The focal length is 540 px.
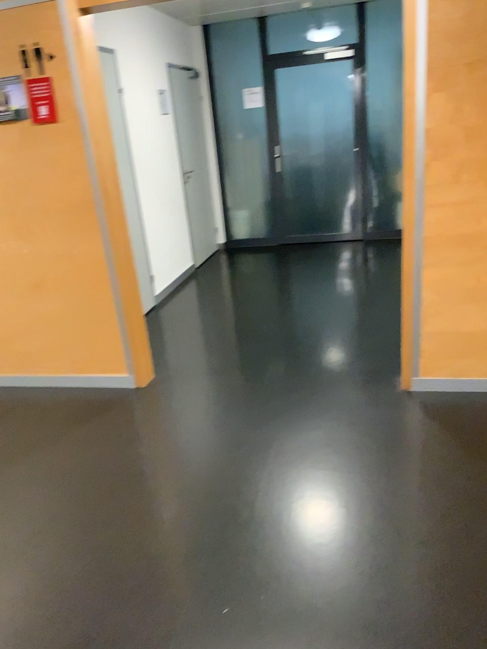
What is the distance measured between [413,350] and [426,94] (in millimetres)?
1225

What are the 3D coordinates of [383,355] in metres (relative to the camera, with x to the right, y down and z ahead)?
(0.86, 0.23, 3.30)

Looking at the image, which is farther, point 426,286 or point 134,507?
point 426,286

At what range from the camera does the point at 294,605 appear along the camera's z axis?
64.9 inches

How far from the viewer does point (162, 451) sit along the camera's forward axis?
8.32 ft

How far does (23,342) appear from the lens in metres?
3.37

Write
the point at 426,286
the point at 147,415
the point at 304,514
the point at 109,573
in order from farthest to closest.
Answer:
the point at 147,415 → the point at 426,286 → the point at 304,514 → the point at 109,573

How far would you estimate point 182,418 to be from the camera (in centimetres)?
282

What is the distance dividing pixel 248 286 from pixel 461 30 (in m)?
2.95

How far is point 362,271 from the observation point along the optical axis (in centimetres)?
499

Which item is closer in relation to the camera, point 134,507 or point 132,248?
point 134,507

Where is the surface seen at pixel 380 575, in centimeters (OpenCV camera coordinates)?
(44, 83, 173)

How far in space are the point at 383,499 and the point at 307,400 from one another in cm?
86

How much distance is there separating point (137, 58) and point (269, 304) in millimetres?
2245

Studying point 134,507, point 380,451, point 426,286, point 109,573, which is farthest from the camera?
point 426,286

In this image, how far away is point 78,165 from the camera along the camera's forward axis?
286 cm

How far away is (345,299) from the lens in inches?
169

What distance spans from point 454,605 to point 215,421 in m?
1.42

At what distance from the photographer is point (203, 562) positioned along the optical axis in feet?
6.08

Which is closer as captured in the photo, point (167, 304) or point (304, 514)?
point (304, 514)

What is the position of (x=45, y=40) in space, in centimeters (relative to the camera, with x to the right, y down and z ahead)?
(-98, -138, 269)

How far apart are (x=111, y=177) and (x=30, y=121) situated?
51 cm

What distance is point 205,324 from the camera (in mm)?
4102
